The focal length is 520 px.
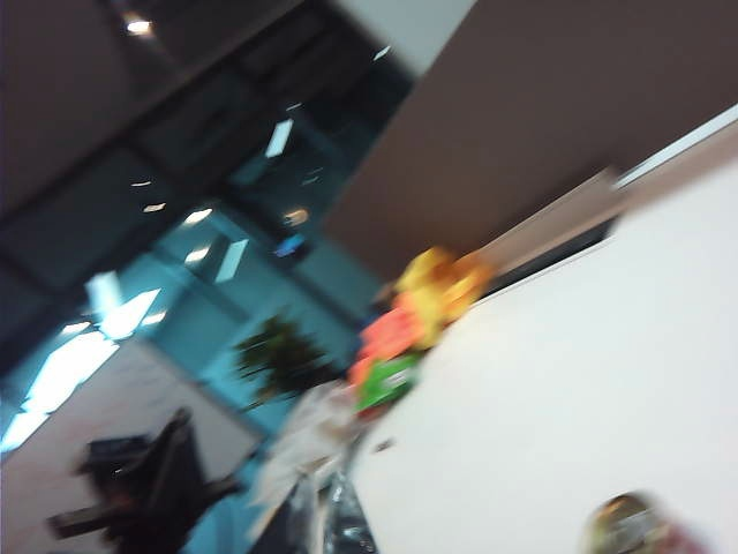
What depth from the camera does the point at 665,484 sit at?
0.350 metres

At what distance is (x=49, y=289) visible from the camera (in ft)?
10.844

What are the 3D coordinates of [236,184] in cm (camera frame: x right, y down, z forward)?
(-105.7, -69.5, 400.3)

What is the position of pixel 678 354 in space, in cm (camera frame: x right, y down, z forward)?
(24.7, 6.5, 42.9)

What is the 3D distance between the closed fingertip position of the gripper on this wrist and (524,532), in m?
0.404

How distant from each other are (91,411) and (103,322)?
2.187 meters

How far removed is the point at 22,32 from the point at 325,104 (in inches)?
86.61

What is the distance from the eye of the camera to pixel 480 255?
106.4 cm

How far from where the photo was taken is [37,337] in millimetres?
3238

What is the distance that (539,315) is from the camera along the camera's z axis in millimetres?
720

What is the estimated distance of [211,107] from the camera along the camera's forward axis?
12.796 ft

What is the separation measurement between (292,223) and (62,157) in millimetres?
1558

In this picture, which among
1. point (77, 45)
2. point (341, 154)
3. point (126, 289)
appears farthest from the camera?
point (341, 154)

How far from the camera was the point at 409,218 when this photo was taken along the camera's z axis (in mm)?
1158

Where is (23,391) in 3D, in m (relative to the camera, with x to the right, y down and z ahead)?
(-2.102, 0.696, 3.142)

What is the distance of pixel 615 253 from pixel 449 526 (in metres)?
0.385

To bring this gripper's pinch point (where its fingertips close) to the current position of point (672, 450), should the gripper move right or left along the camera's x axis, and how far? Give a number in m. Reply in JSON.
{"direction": "right", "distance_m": 0.215}

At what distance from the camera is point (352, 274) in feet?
13.486

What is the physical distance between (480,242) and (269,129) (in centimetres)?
339.0

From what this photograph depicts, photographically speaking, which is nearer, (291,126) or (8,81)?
(8,81)

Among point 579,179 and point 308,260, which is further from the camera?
point 308,260

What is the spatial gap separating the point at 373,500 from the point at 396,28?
2.216 m

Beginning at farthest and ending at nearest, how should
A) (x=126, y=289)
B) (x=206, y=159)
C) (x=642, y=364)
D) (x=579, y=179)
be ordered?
1. (x=206, y=159)
2. (x=126, y=289)
3. (x=579, y=179)
4. (x=642, y=364)

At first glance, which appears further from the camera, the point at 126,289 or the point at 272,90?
the point at 272,90

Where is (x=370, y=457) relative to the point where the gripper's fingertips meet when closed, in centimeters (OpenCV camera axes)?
(0.1, 27.0, 79.0)

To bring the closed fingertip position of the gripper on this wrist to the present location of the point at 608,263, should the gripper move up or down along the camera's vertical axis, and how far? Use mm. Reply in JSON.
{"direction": "up", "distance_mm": 52}

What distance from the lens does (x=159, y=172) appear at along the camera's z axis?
12.371ft
